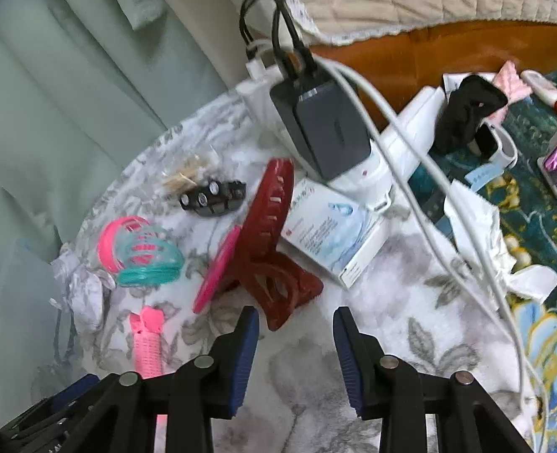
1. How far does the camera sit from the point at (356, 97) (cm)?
11.1 centimetres
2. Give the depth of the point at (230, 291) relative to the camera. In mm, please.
193 millimetres
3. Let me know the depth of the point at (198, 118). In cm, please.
40.2 centimetres
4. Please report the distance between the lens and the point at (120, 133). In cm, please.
36.9 centimetres
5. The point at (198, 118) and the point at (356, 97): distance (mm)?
363 millimetres
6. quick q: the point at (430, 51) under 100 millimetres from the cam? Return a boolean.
false
